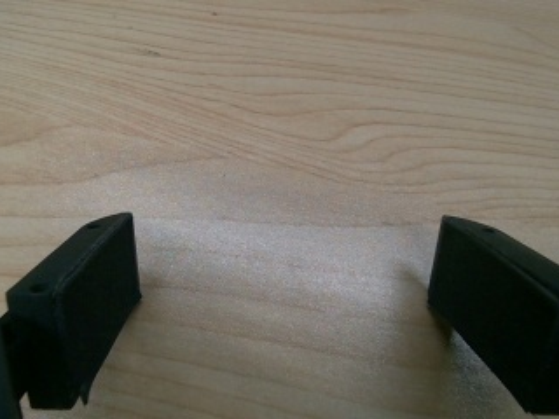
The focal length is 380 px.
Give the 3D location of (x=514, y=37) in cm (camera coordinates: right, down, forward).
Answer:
(9.6, -7.1, 16.2)

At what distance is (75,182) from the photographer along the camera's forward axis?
11.5 cm

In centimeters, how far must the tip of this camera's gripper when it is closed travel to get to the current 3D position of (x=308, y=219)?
0.9

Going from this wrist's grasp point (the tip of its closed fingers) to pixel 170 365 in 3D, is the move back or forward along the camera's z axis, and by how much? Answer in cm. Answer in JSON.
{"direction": "back", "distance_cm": 2.1}

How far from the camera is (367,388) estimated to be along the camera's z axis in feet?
0.30

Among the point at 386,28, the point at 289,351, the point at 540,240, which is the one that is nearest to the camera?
the point at 289,351

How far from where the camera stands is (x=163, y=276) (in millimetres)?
102

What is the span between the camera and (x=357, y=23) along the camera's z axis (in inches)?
6.33

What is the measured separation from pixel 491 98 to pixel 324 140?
0.218ft

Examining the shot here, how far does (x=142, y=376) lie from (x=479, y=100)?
14.3 centimetres

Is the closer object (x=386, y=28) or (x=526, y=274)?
(x=526, y=274)

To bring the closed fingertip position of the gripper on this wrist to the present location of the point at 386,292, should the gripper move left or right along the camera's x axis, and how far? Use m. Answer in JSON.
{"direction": "right", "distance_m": 0.029}

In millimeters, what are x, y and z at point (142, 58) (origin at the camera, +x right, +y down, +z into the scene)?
(-53, -59, 143)

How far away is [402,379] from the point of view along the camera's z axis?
0.311ft

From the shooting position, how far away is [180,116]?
13.0 centimetres

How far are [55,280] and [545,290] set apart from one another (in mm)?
79

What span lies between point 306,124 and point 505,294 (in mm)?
82

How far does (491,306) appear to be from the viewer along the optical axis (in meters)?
0.07

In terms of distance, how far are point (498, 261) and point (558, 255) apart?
0.06m

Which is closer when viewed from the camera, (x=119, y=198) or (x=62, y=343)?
(x=62, y=343)

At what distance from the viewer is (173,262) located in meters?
0.10

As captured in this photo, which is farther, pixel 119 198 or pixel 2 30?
pixel 2 30

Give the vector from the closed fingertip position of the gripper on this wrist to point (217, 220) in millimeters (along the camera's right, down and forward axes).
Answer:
(-19, -3, -1)

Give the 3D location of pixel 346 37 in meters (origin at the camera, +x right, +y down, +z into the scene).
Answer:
(0.027, -0.070, 0.156)

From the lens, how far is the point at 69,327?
0.194 ft

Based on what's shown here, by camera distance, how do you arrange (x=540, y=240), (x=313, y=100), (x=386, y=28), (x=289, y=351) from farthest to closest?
(x=386, y=28)
(x=313, y=100)
(x=540, y=240)
(x=289, y=351)
